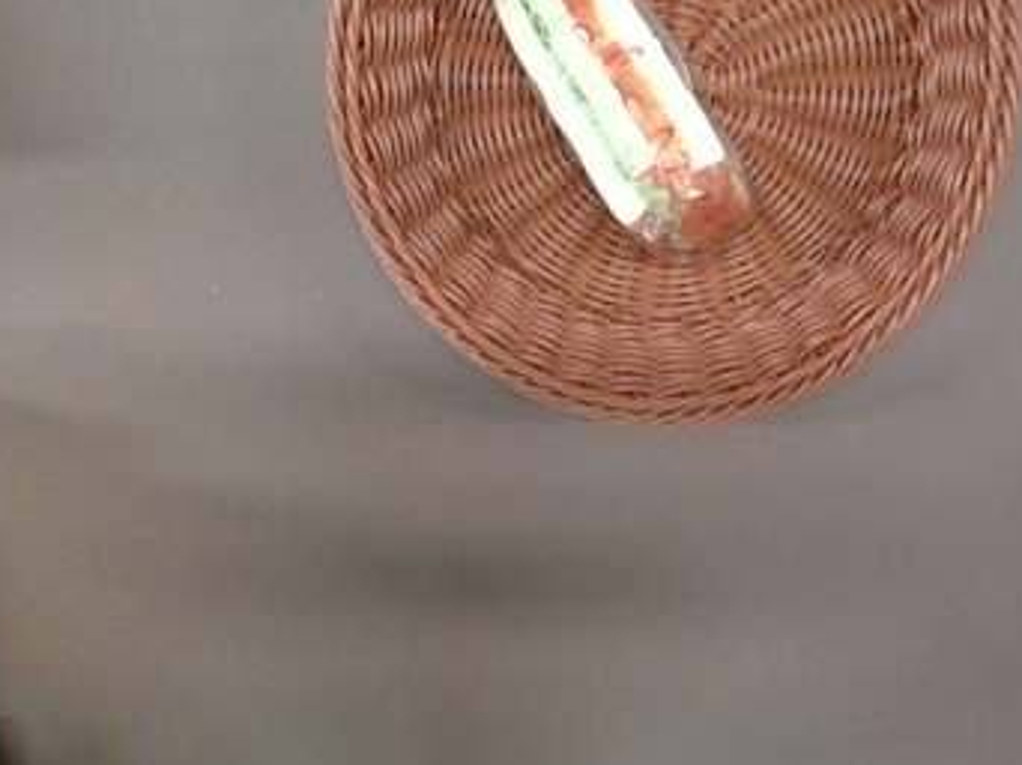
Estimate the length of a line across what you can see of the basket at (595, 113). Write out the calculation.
Real span ≈ 29.0 cm
Endpoints: (333, 113), (1017, 113)
Apparent span = 1017 - 333 = 684 px
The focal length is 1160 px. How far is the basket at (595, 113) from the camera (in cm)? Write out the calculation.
Distance = focal length × real span / apparent span = 1160 × 29.0 / 684 = 49.2 cm
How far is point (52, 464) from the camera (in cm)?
62.8
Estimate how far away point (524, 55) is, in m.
0.48
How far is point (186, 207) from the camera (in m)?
0.57
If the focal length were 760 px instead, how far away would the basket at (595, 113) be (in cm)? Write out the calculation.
Distance = focal length × real span / apparent span = 760 × 29.0 / 684 = 32.2 cm
